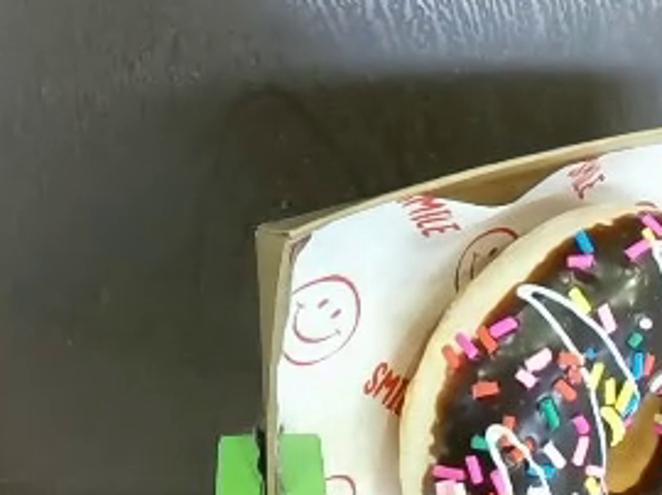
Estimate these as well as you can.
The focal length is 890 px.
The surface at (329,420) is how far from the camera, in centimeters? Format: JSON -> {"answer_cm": 16.3}
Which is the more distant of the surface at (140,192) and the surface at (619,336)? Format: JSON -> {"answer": "surface at (140,192)"}
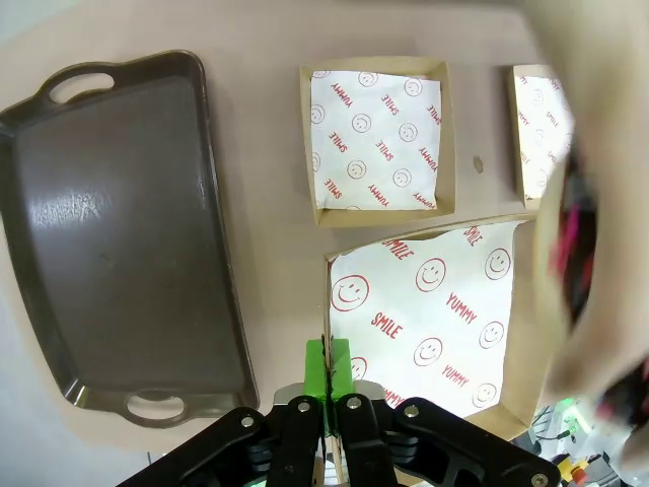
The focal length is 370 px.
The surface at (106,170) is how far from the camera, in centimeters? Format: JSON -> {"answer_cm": 32.6}
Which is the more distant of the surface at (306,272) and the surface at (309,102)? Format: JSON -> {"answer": "surface at (306,272)"}
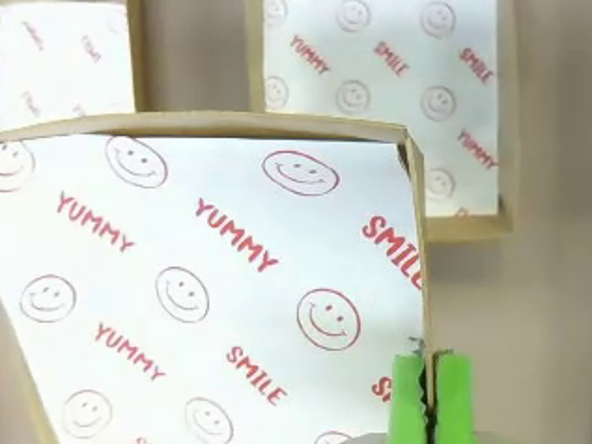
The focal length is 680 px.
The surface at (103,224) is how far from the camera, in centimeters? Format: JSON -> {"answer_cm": 17.3}
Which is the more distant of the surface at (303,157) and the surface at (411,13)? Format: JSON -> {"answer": "surface at (411,13)"}
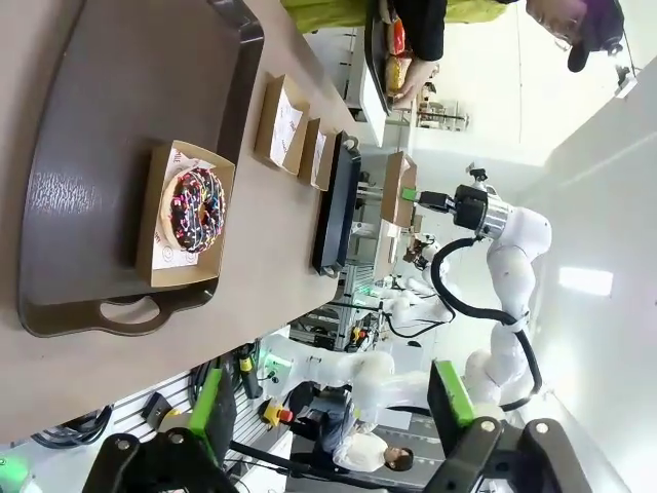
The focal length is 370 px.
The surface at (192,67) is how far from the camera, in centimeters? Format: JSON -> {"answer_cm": 37.1}
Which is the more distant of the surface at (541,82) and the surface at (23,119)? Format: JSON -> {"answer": "surface at (541,82)"}
